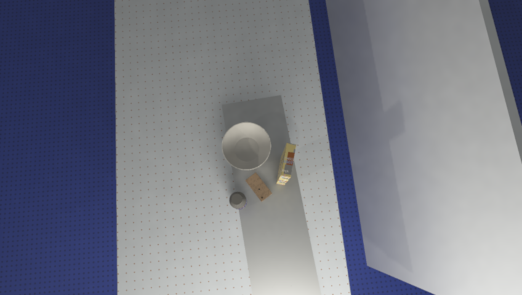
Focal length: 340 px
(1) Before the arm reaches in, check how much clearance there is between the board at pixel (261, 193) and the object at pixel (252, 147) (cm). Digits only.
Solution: 2.5
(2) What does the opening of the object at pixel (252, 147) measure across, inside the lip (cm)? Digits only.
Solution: 14.6
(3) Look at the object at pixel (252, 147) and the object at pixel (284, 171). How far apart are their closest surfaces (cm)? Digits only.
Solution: 3.7
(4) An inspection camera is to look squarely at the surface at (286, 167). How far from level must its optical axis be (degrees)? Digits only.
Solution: 89
